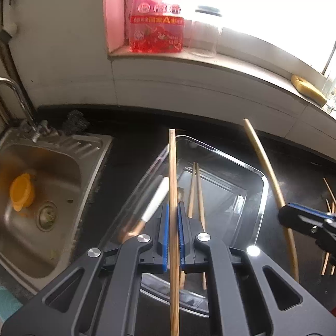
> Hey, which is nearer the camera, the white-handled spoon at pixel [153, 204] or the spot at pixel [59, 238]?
Depth-wise, of the white-handled spoon at pixel [153, 204] and the spot at pixel [59, 238], the nearer is the white-handled spoon at pixel [153, 204].
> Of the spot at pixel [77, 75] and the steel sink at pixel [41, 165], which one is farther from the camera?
Comparing how far the steel sink at pixel [41, 165] and the spot at pixel [77, 75] are from the camera, the farther is the steel sink at pixel [41, 165].
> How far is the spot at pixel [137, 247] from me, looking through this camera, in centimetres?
The estimated depth of the spot at pixel [137, 247] from the camera is 7.3 centimetres.
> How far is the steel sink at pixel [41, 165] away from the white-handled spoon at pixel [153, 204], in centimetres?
The white-handled spoon at pixel [153, 204] lies at a distance from the steel sink at pixel [41, 165] of about 44.2 centimetres.
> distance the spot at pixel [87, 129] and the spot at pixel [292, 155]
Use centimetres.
The vector from the spot at pixel [87, 129] to the spot at pixel [292, 155] has a length of 59.1 centimetres.
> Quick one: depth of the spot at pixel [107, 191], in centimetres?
The camera sees the spot at pixel [107, 191] at a depth of 29.1 centimetres.
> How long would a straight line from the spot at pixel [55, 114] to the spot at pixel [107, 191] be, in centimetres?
The distance from the spot at pixel [55, 114] to the spot at pixel [107, 191] is 30.6 centimetres.
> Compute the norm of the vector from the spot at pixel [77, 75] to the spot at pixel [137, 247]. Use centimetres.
The segment joining the spot at pixel [77, 75] and the spot at pixel [137, 247] has a length of 39.7 centimetres.
